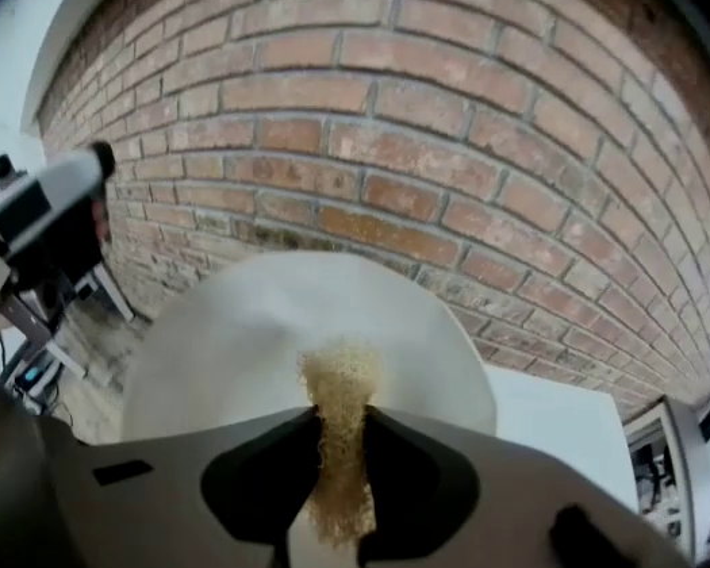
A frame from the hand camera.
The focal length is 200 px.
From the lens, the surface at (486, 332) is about 15in away.
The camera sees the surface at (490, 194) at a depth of 10in.
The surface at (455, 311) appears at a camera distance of 15in.
